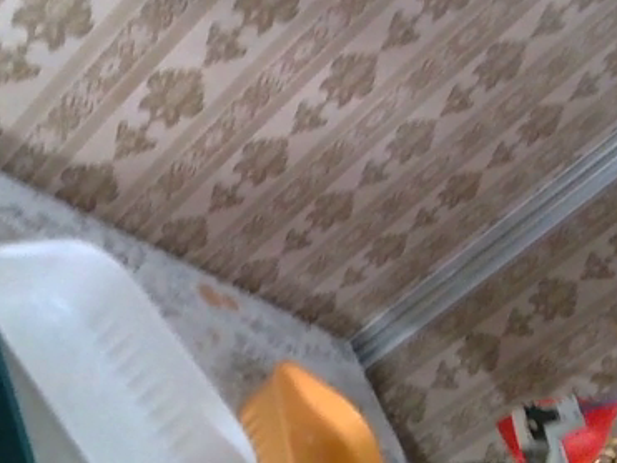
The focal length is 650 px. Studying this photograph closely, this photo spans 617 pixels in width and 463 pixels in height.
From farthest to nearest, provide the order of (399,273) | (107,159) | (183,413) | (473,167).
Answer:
(399,273), (473,167), (107,159), (183,413)

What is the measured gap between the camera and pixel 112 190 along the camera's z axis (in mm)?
690

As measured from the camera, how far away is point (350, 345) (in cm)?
104.6

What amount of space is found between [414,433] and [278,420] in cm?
47.1

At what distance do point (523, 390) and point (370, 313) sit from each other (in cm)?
25.8

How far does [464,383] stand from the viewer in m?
0.97

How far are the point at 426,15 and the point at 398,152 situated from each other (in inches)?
7.19

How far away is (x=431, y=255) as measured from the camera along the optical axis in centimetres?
100.2

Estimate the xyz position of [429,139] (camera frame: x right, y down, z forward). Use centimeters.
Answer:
(15.2, -11.6, 82.4)

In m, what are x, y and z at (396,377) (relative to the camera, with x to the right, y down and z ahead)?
(0.140, 0.233, 1.045)

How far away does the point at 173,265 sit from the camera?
75.7 centimetres

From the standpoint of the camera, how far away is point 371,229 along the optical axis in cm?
90.2

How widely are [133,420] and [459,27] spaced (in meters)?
0.53

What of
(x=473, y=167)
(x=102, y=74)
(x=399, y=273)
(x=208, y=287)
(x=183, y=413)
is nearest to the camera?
(x=183, y=413)

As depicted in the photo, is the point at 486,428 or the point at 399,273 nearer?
the point at 486,428

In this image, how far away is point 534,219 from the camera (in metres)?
0.98

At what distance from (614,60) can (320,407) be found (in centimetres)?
57.8

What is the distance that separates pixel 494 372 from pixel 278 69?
21.96 inches

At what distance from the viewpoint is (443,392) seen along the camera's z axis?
3.243 ft

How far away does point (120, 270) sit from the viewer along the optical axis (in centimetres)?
53.3

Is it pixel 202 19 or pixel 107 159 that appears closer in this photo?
pixel 202 19

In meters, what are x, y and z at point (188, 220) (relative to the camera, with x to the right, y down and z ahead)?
(-0.142, -0.013, 0.762)

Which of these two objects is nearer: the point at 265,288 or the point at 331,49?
the point at 331,49
